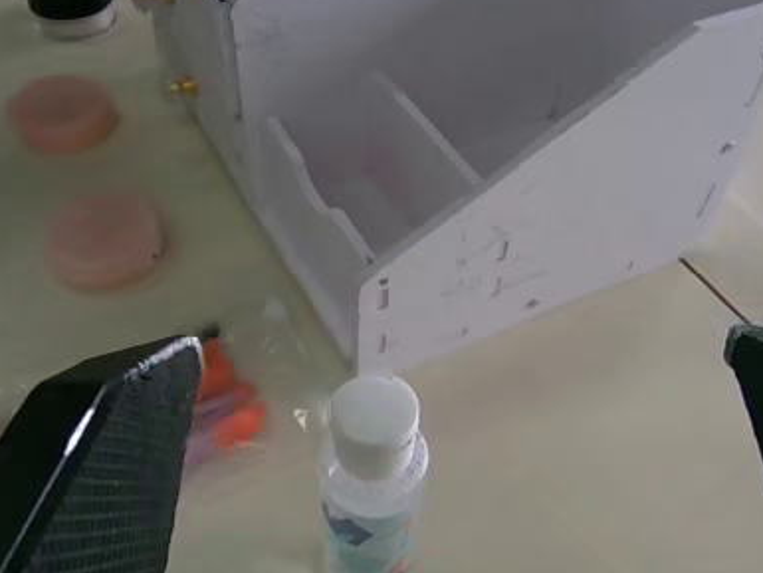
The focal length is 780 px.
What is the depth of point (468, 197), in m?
0.274
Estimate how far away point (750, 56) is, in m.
0.299
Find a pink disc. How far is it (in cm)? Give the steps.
Position in the image: (108, 234)
Endpoints: (48, 240), (163, 240)
Size in the image = 163 - 48 = 115 px
True size ≈ 5.4 cm
Depth = focal length · true size / size in the image = 780 · 5.4 / 115 = 36.6 cm
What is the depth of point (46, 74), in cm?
46.4
